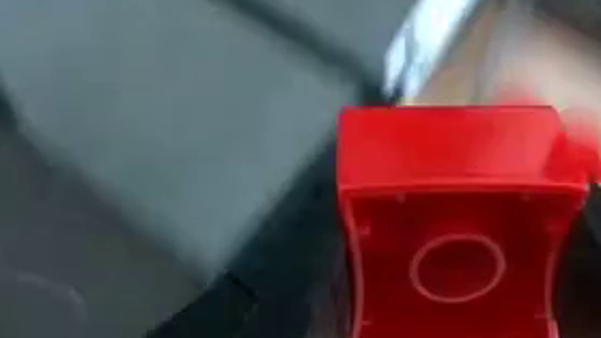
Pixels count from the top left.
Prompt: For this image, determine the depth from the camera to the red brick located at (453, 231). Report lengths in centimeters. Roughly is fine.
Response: 9

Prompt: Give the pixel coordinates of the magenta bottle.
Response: Not in view.

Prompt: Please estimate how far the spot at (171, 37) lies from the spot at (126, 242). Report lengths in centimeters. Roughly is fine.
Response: 97

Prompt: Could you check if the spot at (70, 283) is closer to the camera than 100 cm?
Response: Yep.

